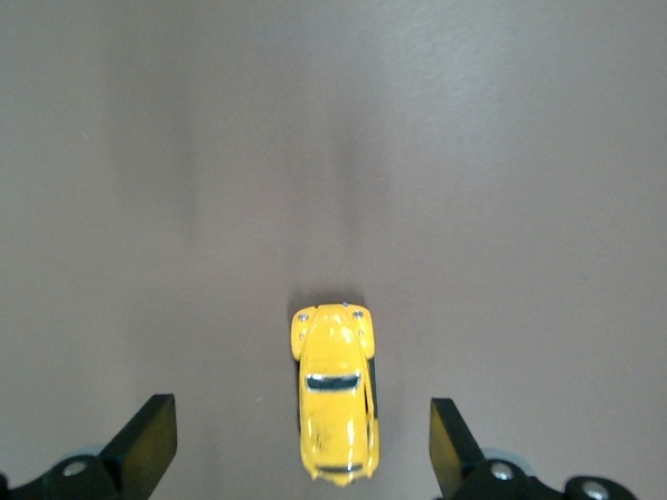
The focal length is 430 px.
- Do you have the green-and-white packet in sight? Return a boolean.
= false
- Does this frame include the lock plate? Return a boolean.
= false
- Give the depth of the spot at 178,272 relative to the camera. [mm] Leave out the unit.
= 264
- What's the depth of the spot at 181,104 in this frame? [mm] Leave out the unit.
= 258
